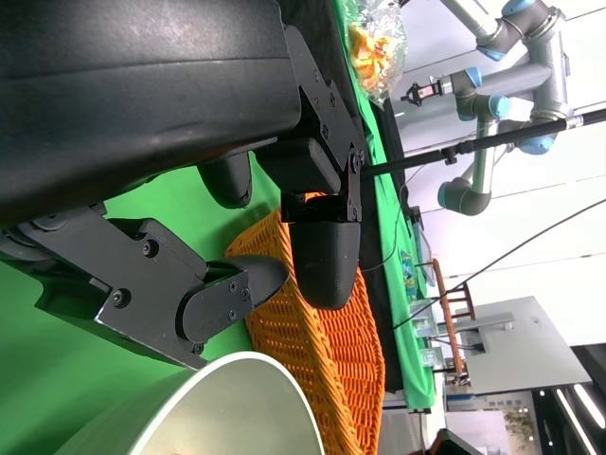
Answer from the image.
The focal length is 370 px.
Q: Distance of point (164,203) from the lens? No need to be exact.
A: roughly 0.29 m
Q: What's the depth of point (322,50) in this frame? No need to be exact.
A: roughly 0.76 m
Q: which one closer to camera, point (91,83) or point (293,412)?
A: point (91,83)
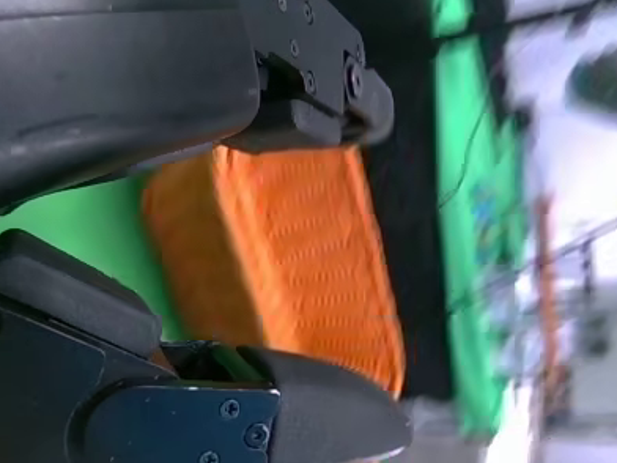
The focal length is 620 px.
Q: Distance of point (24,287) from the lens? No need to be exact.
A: roughly 0.07 m
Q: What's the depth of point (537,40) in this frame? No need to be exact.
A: roughly 1.77 m
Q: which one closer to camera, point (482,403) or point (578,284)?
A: point (482,403)
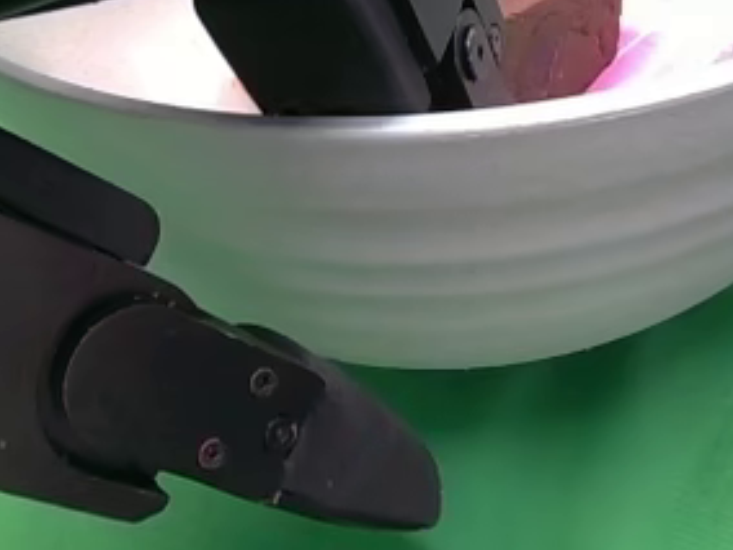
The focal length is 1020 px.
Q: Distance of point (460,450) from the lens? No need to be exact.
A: roughly 0.20 m
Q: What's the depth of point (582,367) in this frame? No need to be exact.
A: roughly 0.21 m
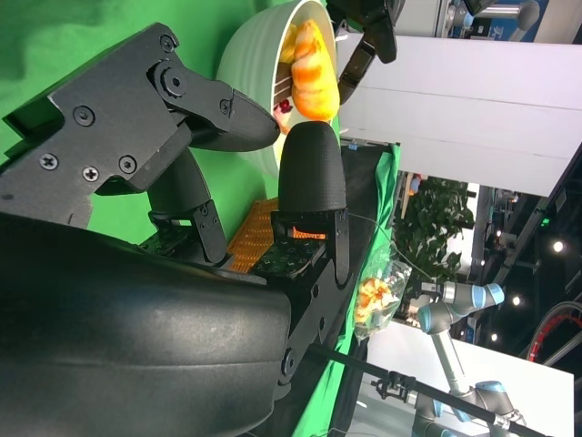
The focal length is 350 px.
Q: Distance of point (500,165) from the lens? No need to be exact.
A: roughly 2.58 m
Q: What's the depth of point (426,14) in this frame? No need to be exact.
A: roughly 2.12 m
